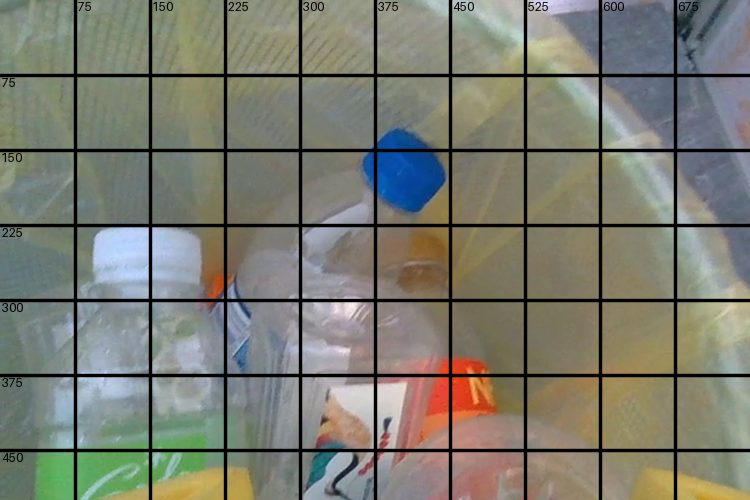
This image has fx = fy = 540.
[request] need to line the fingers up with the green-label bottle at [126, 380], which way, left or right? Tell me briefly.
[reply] For alignment with the green-label bottle at [126, 380], the direction of travel is left.
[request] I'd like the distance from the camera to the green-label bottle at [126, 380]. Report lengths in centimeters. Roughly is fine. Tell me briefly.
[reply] From the lens, the green-label bottle at [126, 380] is about 16 centimetres away.
